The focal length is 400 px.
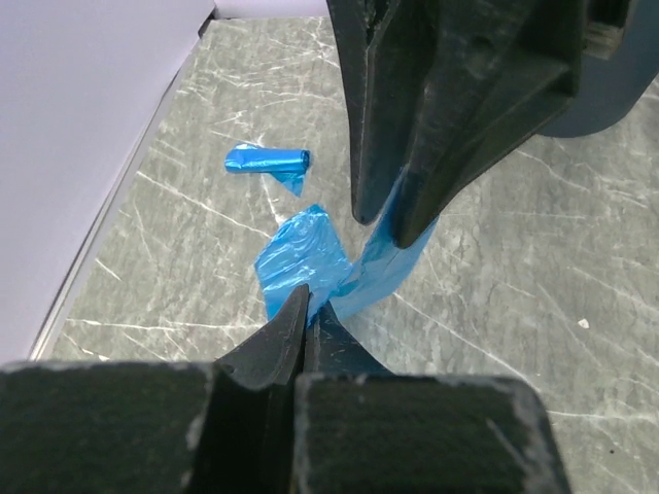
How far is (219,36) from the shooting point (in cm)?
71.0

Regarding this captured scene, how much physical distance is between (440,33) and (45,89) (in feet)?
1.975

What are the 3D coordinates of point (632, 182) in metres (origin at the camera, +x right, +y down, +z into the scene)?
(0.333, -0.073, 0.436)

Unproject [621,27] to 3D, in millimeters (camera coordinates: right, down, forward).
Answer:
(87, -66, 118)

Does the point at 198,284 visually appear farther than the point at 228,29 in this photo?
No

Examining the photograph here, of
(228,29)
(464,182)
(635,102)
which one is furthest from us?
(228,29)

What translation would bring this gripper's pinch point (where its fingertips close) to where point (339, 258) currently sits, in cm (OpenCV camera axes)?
(1.9, -0.7, 33.8)

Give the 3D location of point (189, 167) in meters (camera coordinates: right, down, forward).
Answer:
(-0.210, -0.125, 0.611)

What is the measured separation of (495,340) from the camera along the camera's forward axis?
413mm

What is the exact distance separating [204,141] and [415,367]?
1.489ft

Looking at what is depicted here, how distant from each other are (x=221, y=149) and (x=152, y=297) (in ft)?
0.783

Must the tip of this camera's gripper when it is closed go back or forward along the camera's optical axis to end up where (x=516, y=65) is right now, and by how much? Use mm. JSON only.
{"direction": "back", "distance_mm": 28}

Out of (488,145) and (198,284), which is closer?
(488,145)

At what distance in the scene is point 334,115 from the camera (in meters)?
0.577

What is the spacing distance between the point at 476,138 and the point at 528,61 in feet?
0.086

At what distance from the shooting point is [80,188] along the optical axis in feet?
1.997

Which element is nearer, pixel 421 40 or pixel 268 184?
pixel 421 40

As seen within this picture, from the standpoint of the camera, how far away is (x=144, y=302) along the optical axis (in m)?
0.541

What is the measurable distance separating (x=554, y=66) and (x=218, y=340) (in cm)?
45.7

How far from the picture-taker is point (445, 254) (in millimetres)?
460

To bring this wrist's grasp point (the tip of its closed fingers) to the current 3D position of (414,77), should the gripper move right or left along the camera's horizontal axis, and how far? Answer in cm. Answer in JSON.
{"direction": "right", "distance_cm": 3.4}

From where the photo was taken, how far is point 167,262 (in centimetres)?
55.6

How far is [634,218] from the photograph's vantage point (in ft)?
1.385

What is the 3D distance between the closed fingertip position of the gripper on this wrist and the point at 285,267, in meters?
0.357

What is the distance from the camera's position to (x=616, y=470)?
0.350 meters

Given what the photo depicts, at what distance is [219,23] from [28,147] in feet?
1.304

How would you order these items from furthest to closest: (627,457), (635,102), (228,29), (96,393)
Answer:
(228,29) > (635,102) > (627,457) > (96,393)
